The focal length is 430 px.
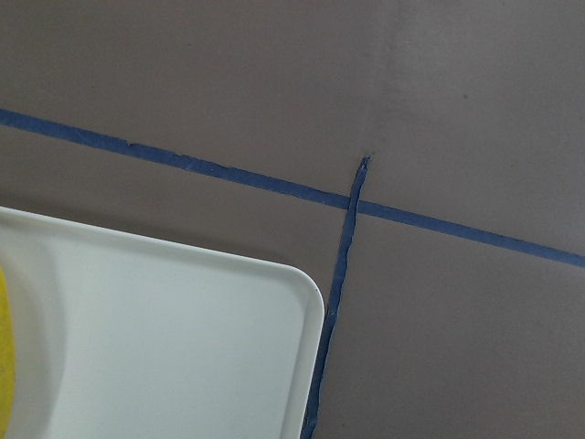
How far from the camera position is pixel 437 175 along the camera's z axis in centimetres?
34.6

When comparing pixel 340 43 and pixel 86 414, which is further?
pixel 340 43

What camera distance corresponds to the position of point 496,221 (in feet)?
1.181

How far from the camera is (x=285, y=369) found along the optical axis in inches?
12.15

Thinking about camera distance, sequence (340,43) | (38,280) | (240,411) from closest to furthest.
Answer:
1. (38,280)
2. (240,411)
3. (340,43)

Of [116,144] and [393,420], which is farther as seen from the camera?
[393,420]

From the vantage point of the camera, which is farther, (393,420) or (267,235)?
(393,420)

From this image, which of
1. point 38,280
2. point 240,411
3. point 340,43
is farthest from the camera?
point 340,43

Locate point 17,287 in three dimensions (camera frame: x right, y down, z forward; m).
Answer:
(-0.174, 0.041, 0.267)

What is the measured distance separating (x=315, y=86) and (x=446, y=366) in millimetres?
246

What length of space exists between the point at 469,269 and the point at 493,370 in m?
0.089

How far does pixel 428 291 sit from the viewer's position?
1.124 feet

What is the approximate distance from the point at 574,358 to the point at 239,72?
1.238ft

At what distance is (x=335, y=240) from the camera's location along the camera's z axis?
1.062 feet

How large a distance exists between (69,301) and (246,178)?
14.2 cm

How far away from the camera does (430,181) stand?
13.58 inches

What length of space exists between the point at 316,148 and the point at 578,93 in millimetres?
257

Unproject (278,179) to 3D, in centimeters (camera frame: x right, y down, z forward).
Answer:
(-1.1, -3.1, 31.3)

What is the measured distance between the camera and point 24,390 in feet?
0.876

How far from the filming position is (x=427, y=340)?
0.342 meters

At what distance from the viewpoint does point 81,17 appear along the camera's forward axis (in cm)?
28.2

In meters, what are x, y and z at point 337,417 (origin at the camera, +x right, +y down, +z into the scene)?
(0.034, 0.148, 0.321)

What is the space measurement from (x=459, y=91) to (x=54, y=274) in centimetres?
33.4
